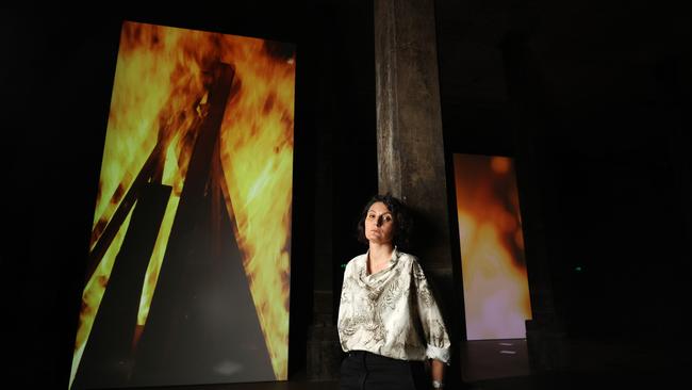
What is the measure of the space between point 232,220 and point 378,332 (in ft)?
14.4

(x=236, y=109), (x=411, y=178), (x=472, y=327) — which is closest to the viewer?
(x=411, y=178)

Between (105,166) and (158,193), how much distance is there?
0.79 metres

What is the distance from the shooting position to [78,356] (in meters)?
4.96

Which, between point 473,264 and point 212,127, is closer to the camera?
point 212,127

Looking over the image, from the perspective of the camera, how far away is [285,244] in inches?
235

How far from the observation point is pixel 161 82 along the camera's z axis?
6070 mm

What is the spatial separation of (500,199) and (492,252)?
1.56 m

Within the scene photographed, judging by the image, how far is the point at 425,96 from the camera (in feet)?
9.17

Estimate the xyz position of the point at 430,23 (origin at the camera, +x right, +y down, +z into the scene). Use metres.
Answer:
(0.67, -1.35, 3.04)

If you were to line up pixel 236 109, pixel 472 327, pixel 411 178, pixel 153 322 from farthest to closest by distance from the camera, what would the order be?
pixel 472 327 > pixel 236 109 > pixel 153 322 > pixel 411 178

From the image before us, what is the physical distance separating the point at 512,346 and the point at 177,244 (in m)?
8.20

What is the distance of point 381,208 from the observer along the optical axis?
2.18 meters

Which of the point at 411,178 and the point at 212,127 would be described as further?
the point at 212,127

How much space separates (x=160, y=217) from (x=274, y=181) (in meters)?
1.74

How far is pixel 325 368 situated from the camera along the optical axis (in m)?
6.20

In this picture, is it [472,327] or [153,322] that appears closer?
[153,322]

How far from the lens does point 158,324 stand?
530 centimetres

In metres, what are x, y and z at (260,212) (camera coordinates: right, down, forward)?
(-1.33, 0.27, 5.98)

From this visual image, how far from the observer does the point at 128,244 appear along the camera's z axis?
213 inches

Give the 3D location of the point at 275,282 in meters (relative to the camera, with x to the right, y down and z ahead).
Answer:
(-1.06, 1.32, 5.76)

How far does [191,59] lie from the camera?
6.29 metres

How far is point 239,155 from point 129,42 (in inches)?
95.8
